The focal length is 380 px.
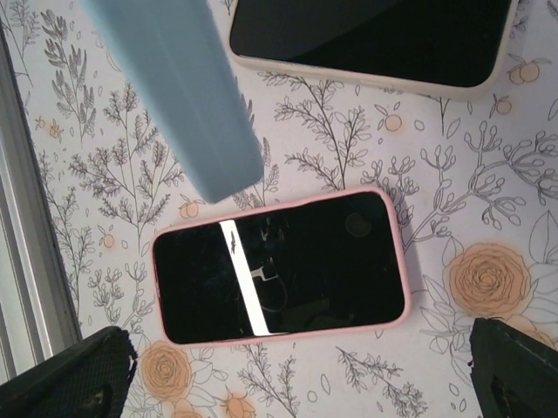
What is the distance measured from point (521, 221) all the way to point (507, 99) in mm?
62

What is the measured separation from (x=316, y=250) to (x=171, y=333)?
10.5 cm

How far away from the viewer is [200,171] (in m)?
0.057

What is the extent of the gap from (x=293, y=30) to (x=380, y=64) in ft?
0.177

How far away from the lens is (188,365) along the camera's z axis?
0.241 meters

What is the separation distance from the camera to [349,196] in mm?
198

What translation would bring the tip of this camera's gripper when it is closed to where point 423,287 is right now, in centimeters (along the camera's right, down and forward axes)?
(7.0, 0.7, 10.0)

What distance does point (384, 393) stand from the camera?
200mm

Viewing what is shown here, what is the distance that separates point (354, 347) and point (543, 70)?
174 millimetres

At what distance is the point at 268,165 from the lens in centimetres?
22.7

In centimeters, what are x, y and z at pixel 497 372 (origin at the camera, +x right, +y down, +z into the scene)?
(5.0, 3.7, 8.2)

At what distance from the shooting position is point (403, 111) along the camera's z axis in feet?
0.659

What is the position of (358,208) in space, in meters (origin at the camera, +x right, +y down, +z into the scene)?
(0.042, 0.000, 0.196)

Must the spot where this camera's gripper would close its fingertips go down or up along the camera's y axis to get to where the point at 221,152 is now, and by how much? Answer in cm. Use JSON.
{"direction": "up", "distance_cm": 4.3}

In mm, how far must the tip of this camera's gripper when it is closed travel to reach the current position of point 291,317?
115

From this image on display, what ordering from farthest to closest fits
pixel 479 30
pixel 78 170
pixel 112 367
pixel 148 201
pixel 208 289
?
pixel 78 170
pixel 148 201
pixel 208 289
pixel 479 30
pixel 112 367

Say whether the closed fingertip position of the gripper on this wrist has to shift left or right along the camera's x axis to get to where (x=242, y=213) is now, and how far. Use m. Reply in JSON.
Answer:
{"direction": "left", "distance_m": 0.027}

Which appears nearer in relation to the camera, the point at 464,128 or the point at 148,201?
the point at 464,128

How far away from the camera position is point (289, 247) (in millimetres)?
209

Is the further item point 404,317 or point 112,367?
point 404,317

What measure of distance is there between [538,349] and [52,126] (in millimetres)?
319

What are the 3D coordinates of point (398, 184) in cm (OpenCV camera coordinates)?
(6.5, -1.3, 20.1)

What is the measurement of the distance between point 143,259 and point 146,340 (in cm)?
5.4

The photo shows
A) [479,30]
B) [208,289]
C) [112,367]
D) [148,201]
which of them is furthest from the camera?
[148,201]

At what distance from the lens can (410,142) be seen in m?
0.199

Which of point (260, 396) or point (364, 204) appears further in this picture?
point (260, 396)

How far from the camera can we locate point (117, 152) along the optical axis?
0.867ft
